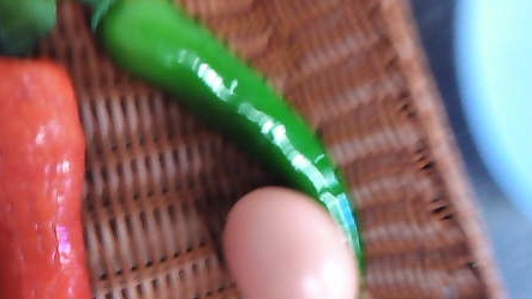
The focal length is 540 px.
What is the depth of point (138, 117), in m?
0.211
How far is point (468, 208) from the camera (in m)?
0.222
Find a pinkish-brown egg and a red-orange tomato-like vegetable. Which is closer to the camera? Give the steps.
Pinkish-brown egg: pixel (288, 255), depth ≈ 19.1 cm
Red-orange tomato-like vegetable: pixel (4, 113), depth ≈ 15.5 cm
Depths: 15.5 < 19.1
Closer to the camera: red-orange tomato-like vegetable
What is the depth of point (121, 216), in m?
0.202
